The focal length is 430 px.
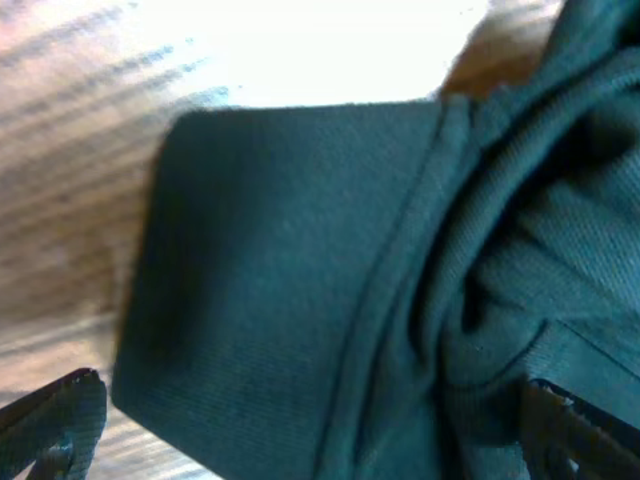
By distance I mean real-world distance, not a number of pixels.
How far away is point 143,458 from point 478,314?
0.104 m

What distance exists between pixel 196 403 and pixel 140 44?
88mm

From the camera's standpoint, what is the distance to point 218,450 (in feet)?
0.343

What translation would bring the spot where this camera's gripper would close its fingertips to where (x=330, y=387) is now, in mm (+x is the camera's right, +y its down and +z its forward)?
(4, 1, 8)

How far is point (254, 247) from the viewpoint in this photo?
0.101 meters

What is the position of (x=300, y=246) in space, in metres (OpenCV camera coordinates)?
(-0.005, 0.001, 0.101)

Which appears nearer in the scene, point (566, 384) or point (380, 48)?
point (566, 384)

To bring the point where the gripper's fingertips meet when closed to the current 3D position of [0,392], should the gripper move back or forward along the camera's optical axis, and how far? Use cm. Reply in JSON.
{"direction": "forward", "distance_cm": 1.8}

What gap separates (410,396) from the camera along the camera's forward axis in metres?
0.102

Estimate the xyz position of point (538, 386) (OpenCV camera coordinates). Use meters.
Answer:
(0.045, 0.030, 0.090)

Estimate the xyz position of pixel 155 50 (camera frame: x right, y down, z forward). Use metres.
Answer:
(-0.040, -0.047, 0.105)

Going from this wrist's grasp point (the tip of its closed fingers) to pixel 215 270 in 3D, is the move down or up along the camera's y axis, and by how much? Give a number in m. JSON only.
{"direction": "up", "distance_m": 0.027}

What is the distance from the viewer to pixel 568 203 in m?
0.089

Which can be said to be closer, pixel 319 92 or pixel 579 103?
pixel 579 103

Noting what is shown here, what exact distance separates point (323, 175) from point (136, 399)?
73 millimetres

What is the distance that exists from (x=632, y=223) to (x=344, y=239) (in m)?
0.058

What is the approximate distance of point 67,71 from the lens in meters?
0.102

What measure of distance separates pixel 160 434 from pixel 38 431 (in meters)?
0.038

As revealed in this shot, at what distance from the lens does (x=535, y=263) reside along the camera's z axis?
0.091 meters

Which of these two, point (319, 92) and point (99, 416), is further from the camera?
point (319, 92)

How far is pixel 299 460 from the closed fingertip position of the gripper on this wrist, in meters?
0.021

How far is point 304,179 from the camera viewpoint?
101 mm

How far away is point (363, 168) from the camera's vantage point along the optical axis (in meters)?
0.101

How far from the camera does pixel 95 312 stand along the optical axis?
114 mm

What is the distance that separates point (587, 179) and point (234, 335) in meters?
0.084
